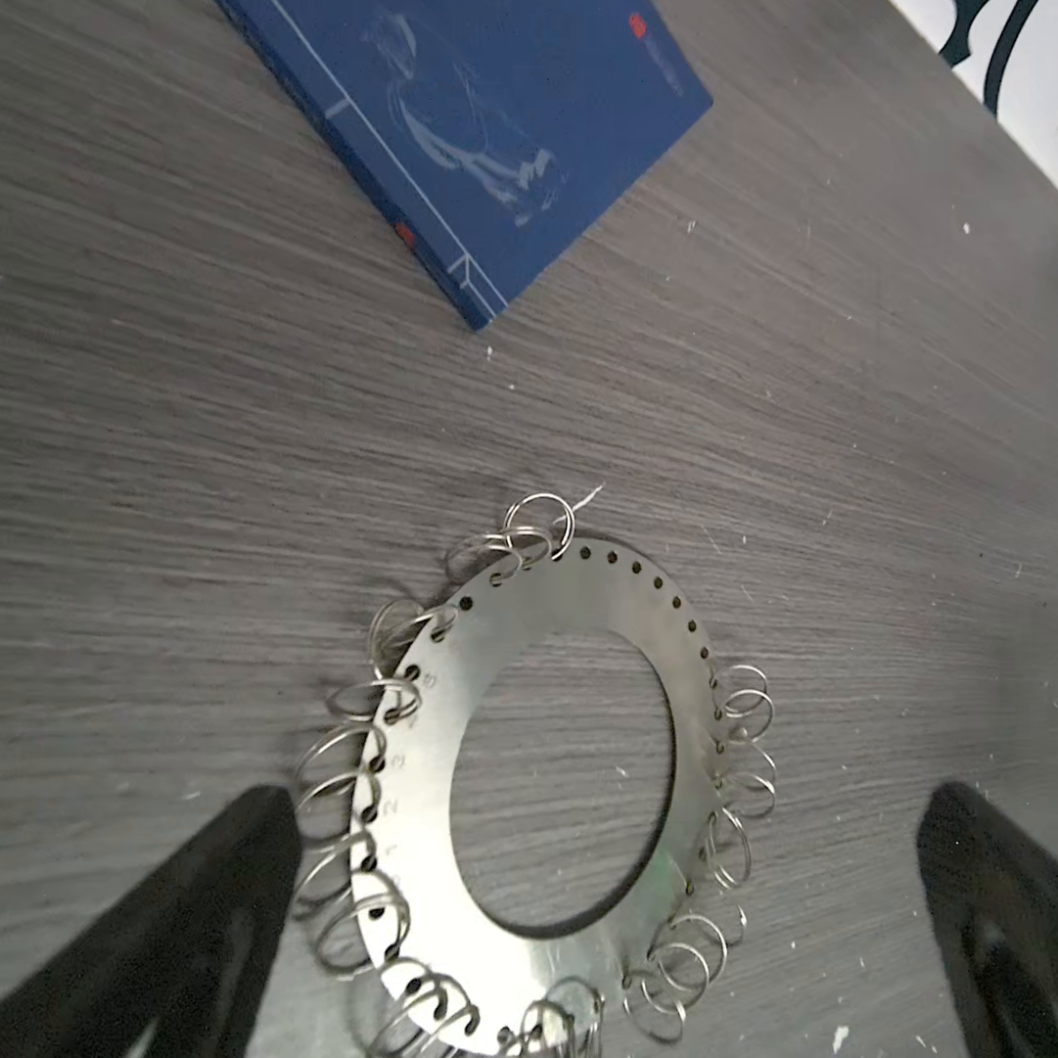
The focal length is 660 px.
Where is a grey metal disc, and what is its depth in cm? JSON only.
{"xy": [606, 592], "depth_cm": 22.7}
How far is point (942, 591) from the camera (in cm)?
36.2
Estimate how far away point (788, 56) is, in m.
0.332
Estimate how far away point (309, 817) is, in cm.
16.5
